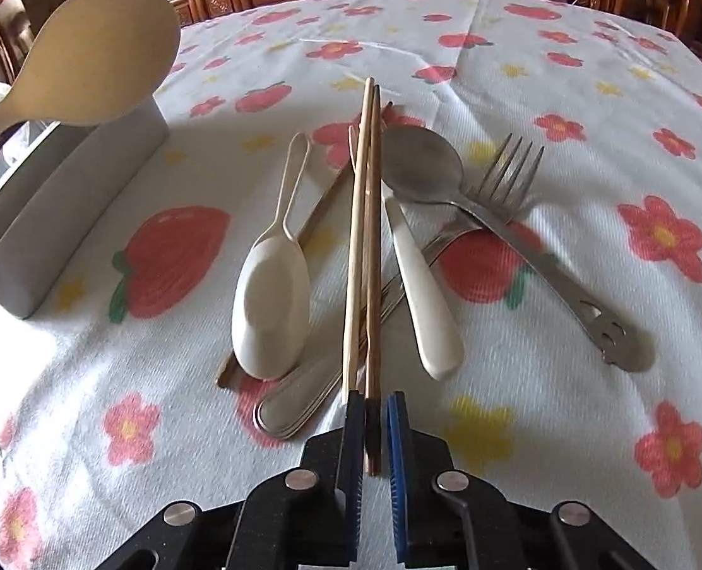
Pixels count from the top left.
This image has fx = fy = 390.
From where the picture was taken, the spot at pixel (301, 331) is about 14.7 cm away.
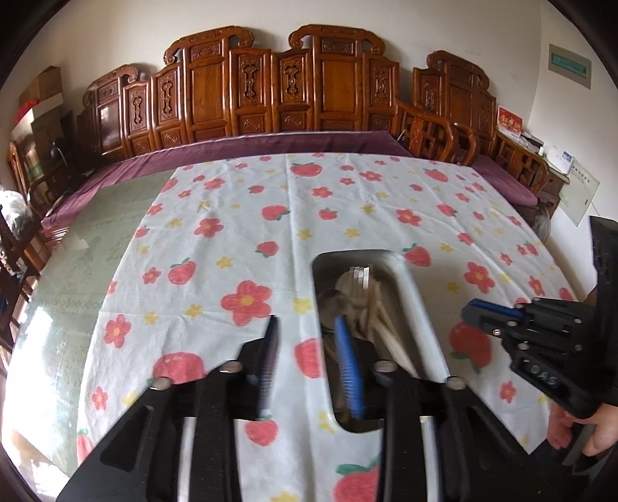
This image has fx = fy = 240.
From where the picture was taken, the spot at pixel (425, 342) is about 23.2 cm away.
